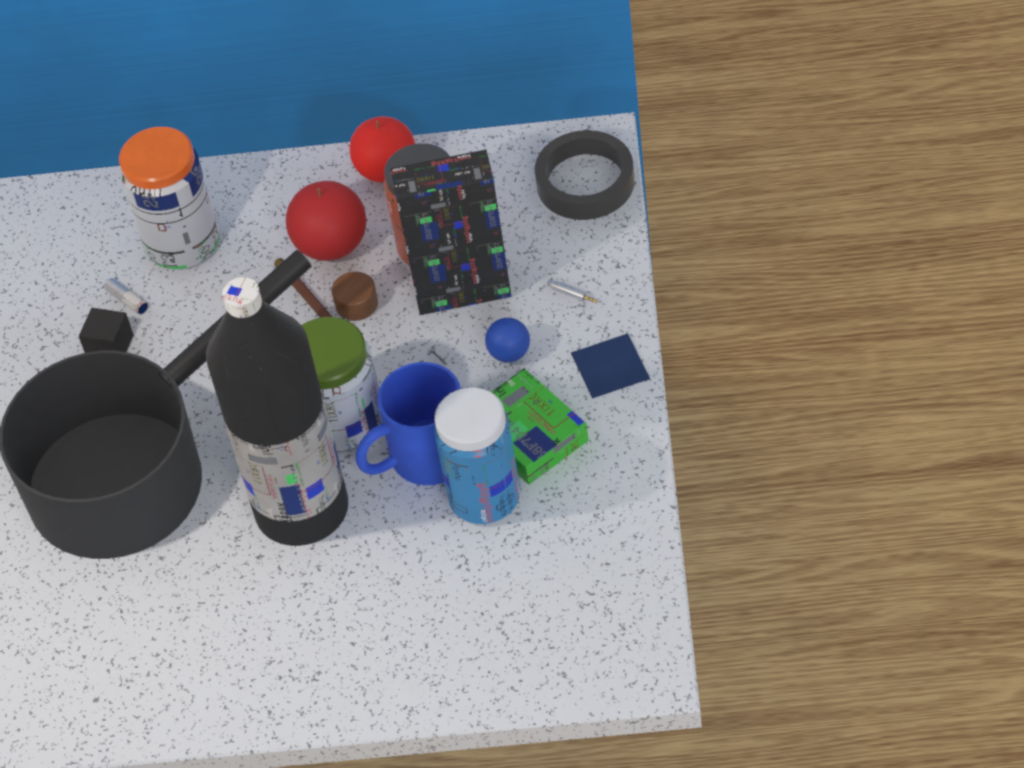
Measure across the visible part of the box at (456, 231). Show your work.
Real size: about 8.9 cm
Opposite edges: (405, 241), (499, 223)
Size in pixels = sqrt((499 - 405)^2 + (241 - 223)^2) = 96 px
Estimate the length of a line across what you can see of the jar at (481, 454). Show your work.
Real size: about 6.3 cm
Opposite edges: (441, 462), (512, 448)
Size in pixels = sqrt((512 - 441)^2 + (462 - 448)^2) = 72 px
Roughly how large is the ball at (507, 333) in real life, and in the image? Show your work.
Real size: about 4.2 cm
Opposite edges: (507, 317), (507, 362)
Size in pixels = 362 - 317 = 45 px
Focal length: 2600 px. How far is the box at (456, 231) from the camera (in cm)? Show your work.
Depth = focal length * real size / size in pixels = 2600 * 8.9 / 96 = 241.0 cm
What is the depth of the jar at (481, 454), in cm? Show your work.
Depth = focal length * real size / size in pixels = 2600 * 6.3 / 72 = 227.5 cm
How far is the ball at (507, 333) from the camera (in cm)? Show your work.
Depth = focal length * real size / size in pixels = 2600 * 4.2 / 45 = 242.7 cm
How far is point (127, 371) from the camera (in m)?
2.410
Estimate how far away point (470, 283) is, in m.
2.482
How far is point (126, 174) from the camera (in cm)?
247.7
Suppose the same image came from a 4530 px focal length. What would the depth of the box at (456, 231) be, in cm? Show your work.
Depth = focal length * real size / size in pixels = 4530 * 8.9 / 96 = 420.0 cm
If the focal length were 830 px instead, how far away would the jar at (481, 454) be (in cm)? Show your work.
Depth = focal length * real size / size in pixels = 830 * 6.3 / 72 = 72.6 cm
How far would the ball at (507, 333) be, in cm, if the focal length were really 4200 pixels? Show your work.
Depth = focal length * real size / size in pixels = 4200 * 4.2 / 45 = 392.0 cm
